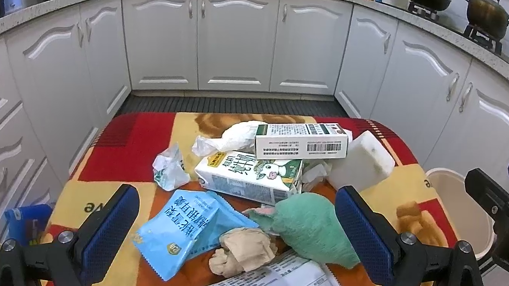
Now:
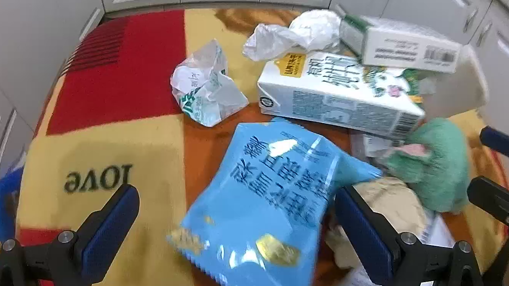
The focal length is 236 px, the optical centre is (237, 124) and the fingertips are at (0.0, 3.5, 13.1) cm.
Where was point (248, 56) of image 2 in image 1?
[194, 153]
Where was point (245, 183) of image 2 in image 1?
[170, 217]
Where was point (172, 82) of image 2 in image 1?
[153, 163]
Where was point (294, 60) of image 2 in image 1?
[219, 156]
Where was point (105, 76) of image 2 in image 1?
[117, 153]
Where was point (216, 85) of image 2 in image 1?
[174, 168]
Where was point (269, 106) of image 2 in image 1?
[203, 183]
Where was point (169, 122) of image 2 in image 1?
[148, 186]
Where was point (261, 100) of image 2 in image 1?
[198, 179]
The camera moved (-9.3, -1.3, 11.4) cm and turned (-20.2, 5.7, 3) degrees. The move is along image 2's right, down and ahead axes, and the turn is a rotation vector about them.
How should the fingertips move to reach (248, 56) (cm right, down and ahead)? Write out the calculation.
Same point in image 1: (194, 153)
Lens distortion: small
Without the rotation = (194, 153) rotated by (20.2, -5.7, -3) degrees = (167, 71)
Parallax in x = 167 − 248 = -81 px
Pixels from centre = 167 − 237 = -70 px
Depth = (focal length × move right − pixels from centre × move ahead) / parallax = (236 × (-9.3) − (-70) × 11.4) / (-81) = (-2194.8 − (-798)) / (-81) = -1396.8 / (-81) = 17.2 cm
Right of the camera ≈ 0.8 cm
Down from the camera ≈ -5.2 cm
Offset = (right, down, depth) − fingertips = (0.8, -5.2, 17.2) − (0.0, 3.5, 13.1) = (0.8, -8.7, 4.1) cm
Would the fingertips close on that exact spot? no
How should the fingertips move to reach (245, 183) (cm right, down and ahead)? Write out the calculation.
Same point in image 1: (170, 217)
Lens distortion: too large to triangulate
Depth ≈ 12.0 cm
Right of the camera = (x − centre x) × depth / focal length = (245 − 237) × 12.0 / 236 = 0.4 cm
Down from the camera = (y − centre y) × depth / focal length = (183 − 124) × 12.0 / 236 = 3.0 cm
Offset = (right, down, depth) − fingertips = (0.4, 3.0, 12.0) − (0.0, 3.5, 13.1) = (0.4, -0.5, -1.1) cm
Would the fingertips close on that exact spot? yes
